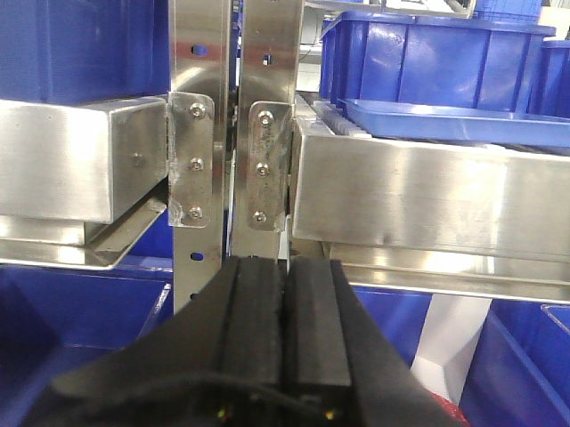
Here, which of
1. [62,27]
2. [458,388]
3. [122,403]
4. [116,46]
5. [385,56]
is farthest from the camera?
[458,388]

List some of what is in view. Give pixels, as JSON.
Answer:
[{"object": "light blue tray", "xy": [445, 121]}]

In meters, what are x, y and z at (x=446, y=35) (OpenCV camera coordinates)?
(0.275, -0.253, 0.712)

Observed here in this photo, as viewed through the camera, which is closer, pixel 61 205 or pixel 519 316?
pixel 61 205

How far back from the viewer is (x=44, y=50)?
0.982 feet

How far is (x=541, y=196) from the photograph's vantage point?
0.278 metres

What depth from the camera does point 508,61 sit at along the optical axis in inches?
28.40

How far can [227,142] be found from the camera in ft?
1.275

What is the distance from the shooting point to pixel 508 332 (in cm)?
87.0

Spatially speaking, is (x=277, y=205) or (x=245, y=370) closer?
(x=245, y=370)

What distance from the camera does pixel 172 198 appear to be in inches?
15.86

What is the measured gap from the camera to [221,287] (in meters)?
0.097

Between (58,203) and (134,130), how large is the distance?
69 millimetres

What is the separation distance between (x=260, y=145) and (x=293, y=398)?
316 mm

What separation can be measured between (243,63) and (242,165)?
0.280 feet

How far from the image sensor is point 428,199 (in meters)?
0.276

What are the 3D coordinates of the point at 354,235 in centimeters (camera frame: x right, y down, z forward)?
(5.1, 2.7, 28.1)

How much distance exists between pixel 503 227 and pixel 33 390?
0.878 metres
